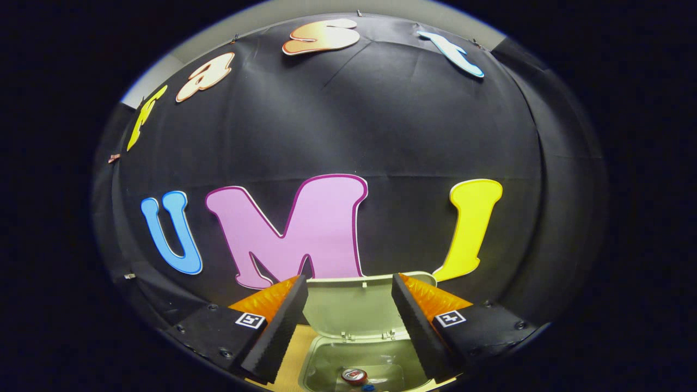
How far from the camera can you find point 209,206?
28.8 centimetres

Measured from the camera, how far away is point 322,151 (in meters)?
0.28

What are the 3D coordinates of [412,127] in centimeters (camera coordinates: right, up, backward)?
(11.4, 15.0, -27.5)

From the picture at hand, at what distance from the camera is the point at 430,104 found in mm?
264

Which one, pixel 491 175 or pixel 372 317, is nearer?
pixel 372 317

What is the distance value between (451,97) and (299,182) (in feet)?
1.22

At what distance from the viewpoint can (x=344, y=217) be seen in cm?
30.3

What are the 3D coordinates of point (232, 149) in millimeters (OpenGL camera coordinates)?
(-226, 114, -271)

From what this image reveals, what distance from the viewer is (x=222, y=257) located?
12.74 inches

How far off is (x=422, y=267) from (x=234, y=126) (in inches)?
20.64

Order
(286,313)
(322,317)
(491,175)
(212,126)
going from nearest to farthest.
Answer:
(286,313) → (322,317) → (212,126) → (491,175)

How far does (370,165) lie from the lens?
0.948ft

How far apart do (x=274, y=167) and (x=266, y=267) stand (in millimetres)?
240

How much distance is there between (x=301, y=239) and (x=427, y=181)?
0.860 ft

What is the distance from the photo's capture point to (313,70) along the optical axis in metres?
0.25

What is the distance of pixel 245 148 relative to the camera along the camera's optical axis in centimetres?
27.3

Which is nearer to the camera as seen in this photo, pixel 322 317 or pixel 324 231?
pixel 322 317

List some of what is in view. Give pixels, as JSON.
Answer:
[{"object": "red-and-silver pop can", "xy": [354, 375]}]
